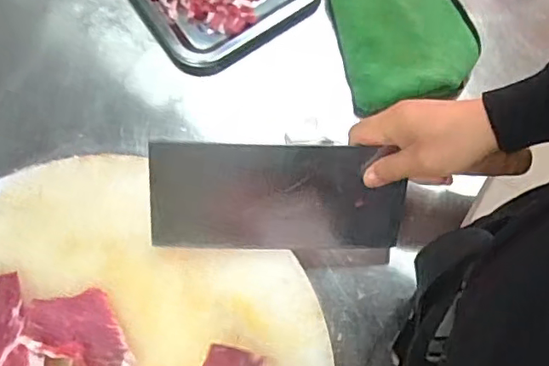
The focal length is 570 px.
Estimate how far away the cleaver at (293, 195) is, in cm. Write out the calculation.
Endpoints: (148, 192), (405, 200)
Physical span: about 24.2 cm
Apparent span = sqrt((405 - 148)^2 + (200 - 192)^2) = 257 px
Depth = focal length * physical span / apparent span = 570 * 24.2 / 257 = 53.7 cm
